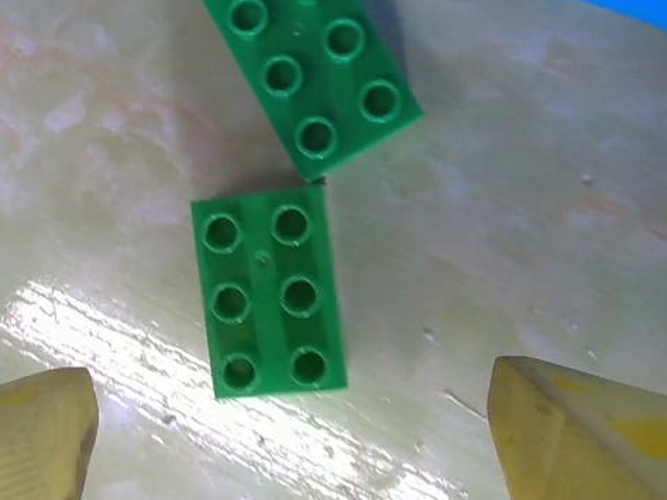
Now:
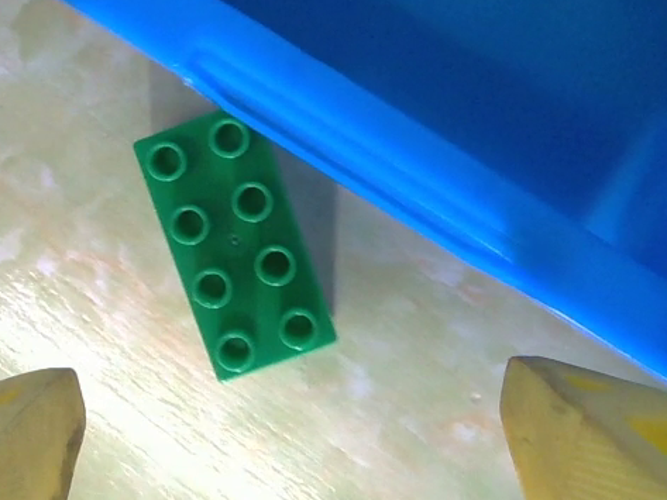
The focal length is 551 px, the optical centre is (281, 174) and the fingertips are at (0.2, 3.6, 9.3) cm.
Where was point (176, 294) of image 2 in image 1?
[246, 126]
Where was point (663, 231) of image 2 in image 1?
out of view
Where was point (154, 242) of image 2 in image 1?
[214, 78]
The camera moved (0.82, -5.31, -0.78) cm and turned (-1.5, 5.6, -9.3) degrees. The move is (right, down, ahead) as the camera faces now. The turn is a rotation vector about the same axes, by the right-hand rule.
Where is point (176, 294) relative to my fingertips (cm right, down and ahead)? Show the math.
In image 1: (246, 126)
Lens distortion: small
Without the rotation = (246, 126) rotated by (1.5, -5.6, 9.3) degrees = (201, 101)
Shift in y = 101 - 294 = -193 px
Pixels from centre = 101 - 174 = -73 px
Depth = (focal length · move down - pixels from centre · move ahead) / shift = (551 · (-5.31) - (-73) · (-0.78)) / (-193) = (-2925.81 - 56.94) / (-193) = -2982.75 / (-193) = 15.5 cm
Right of the camera = (x - centre x) · depth / focal length = (176 - 281) · 15.5 / 551 = -3.0 cm
Down from the camera = (y - centre y) · depth / focal length = (294 - 174) · 15.5 / 551 = 3.4 cm
Offset = (right, down, depth) - fingertips = (-3.0, 3.4, 15.5) - (0.2, 3.6, 9.3) = (-3.2, -0.2, 6.2) cm
Between the fingers? no
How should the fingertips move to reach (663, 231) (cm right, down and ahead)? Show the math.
In image 1: out of view, so can't triangulate
Depth ≈ 11.9 cm
Right of the camera ≈ 8.4 cm
Down from the camera ≈ 1.3 cm
Offset = (right, down, depth) - fingertips = (8.4, 1.3, 11.9) - (0.2, 3.6, 9.3) = (8.2, -2.3, 2.6) cm
Between the fingers? no
